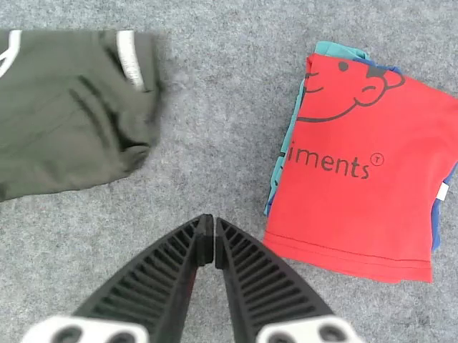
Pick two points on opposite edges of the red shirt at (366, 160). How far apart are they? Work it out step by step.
True size ≈ 17.4 cm
Edge pixels: (342, 272), (388, 67)
Size in the image = √((388 − 342)² + (272 − 67)²) = 210 px
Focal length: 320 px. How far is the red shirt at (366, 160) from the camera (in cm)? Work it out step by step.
Depth = focal length × true size ÷ size in the image = 320 × 17.4 ÷ 210 = 26.5 cm
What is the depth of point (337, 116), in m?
0.268
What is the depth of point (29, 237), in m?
0.270
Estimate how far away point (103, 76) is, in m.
0.281
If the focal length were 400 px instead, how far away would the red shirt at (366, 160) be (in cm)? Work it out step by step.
Depth = focal length × true size ÷ size in the image = 400 × 17.4 ÷ 210 = 33.1 cm
